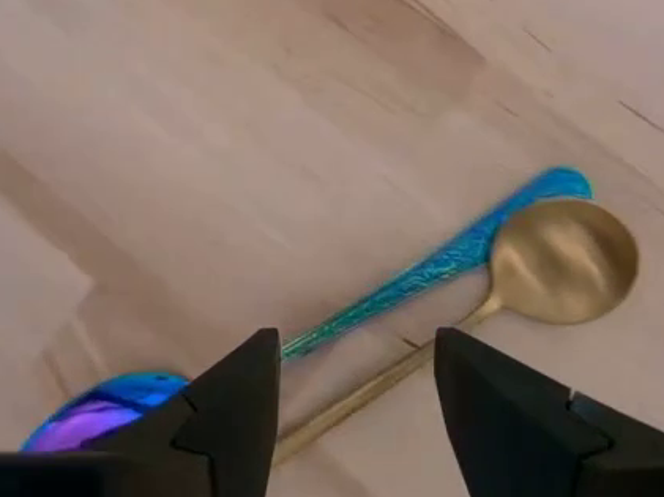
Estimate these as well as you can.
**Question:** If an object at the centre and the gold spoon at [562, 267] were listed from right to left, would the gold spoon at [562, 267] be listed before or after the centre object?
**Answer:** Before

**Question:** Which direction in the camera image, right or left, would you advise sending the gripper so it ends up nearer the gold spoon at [562, 267]?
**Answer:** Right

